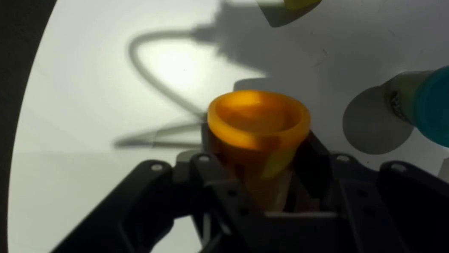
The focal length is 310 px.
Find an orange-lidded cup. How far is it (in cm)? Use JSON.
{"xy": [258, 119], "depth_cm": 17.5}
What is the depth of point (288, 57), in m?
0.244
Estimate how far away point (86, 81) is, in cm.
25.8
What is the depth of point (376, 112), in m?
0.245
